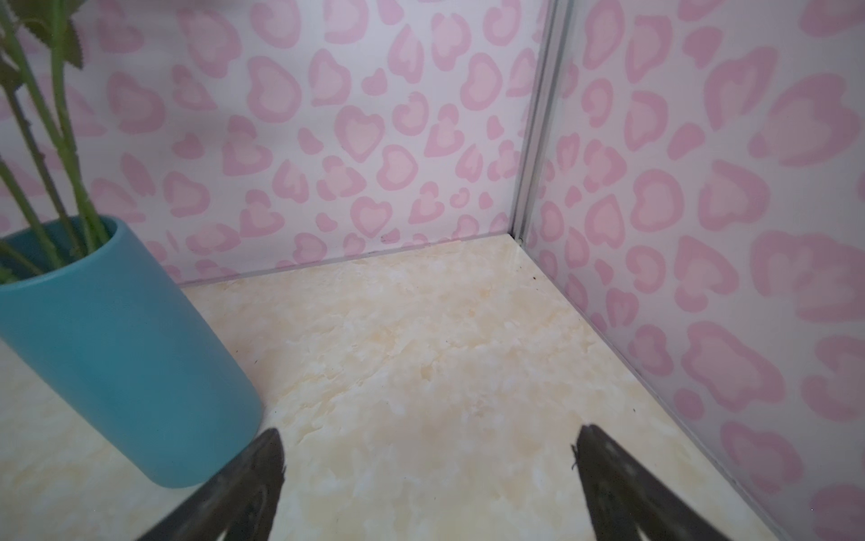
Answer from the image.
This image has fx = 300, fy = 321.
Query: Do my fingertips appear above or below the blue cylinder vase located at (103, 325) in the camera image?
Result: Below.
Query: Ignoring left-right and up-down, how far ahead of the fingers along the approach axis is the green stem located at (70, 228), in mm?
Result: 123 mm.
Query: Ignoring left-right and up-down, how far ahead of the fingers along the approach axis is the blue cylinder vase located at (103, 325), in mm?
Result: 83 mm.
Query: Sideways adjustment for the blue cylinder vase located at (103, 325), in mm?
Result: 186 mm left.
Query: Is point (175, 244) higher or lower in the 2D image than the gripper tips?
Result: Higher.
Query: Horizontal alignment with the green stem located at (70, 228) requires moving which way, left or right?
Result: Left.
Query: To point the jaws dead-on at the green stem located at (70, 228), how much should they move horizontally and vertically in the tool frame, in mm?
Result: 225 mm left / 25 mm up.
